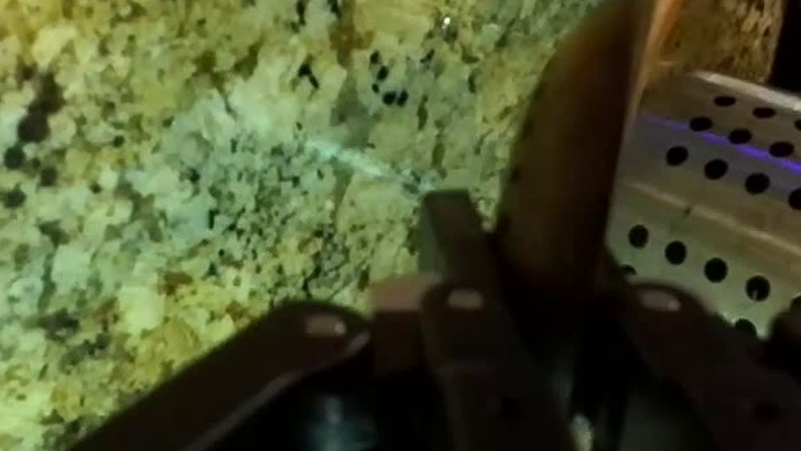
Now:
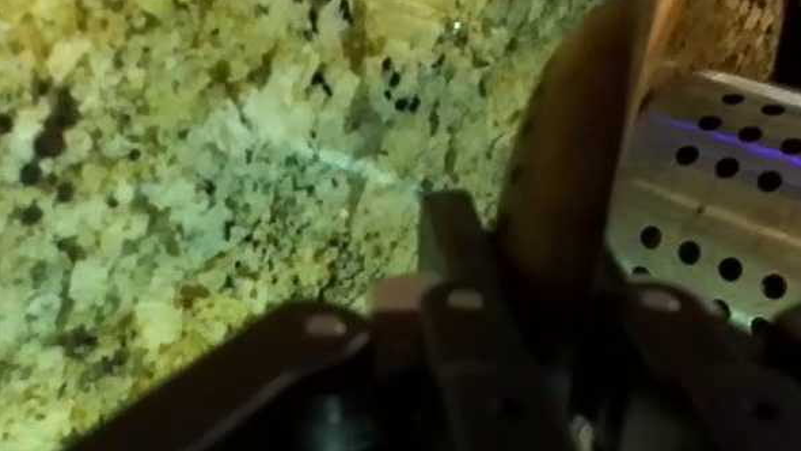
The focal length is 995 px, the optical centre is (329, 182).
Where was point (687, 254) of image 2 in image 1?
[673, 254]
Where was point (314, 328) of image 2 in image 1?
on the gripper
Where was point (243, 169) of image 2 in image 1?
[228, 158]
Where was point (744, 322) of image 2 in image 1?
[732, 323]
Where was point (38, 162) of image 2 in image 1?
[22, 146]
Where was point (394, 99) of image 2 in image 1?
[381, 93]
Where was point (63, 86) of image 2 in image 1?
[47, 72]
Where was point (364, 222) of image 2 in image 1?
[350, 213]
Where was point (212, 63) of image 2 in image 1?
[198, 52]
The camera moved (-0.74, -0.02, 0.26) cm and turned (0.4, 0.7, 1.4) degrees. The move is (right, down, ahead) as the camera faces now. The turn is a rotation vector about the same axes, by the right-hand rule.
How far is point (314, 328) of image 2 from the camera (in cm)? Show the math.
In image 1: it moves with the camera, so can't triangulate
Depth by eye ≈ 11.9 cm
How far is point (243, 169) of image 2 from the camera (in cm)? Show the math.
In image 1: (228, 158)
Lens distortion: small
Without the rotation = (228, 158) rotated by (-0.4, -0.7, -1.4) degrees = (215, 168)
Shift in x = 215 - 243 = -28 px
Pixels from centre = 215 - 329 = -114 px
Depth = (focal length × move right - pixels from centre × move ahead) / shift = (995 × (-0.74) - (-114) × 0.26) / (-28) = (-736.3 - (-29.64)) / (-28) = -706.66 / (-28) = 25.2 cm
